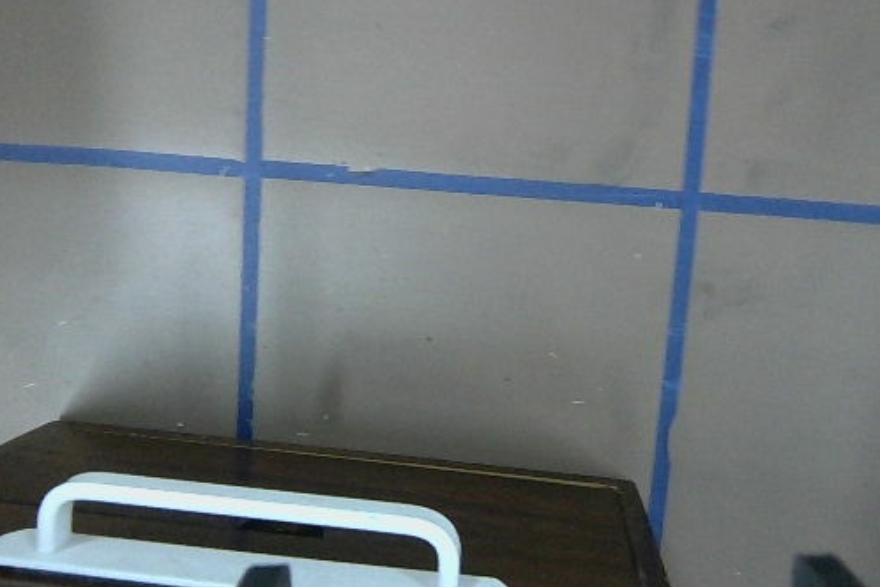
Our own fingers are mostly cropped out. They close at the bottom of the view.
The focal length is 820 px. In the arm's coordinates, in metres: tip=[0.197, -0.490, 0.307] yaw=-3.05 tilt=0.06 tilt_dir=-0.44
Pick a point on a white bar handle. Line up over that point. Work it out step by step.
White bar handle: pixel (166, 494)
Spot straight below the gripper: (529, 342)
Gap right in the picture ≈ -0.142 m
Gap up in the picture ≈ -0.034 m
Picture right, in the arm's axes = (cos(yaw), sin(yaw)) = (cos(-3.05), sin(-3.05)) = (-0.996, -0.091)
Picture up, in the arm's axes = (-sin(yaw), cos(yaw)) = (0.091, -0.996)
Move = gap right × picture right + gap up × picture up = -0.142 × (-0.996, -0.091) + (-0.034) × (0.091, -0.996) = (0.138, 0.047) m
Target = tip + move = (0.197, -0.490) + (0.138, 0.047) = (0.335, -0.443) m
Length of the move = √(0.138² + 0.047²) = 0.146 m
Lined up before the move (within 0.02 m)? 0.146 ≥ 0.02, so no
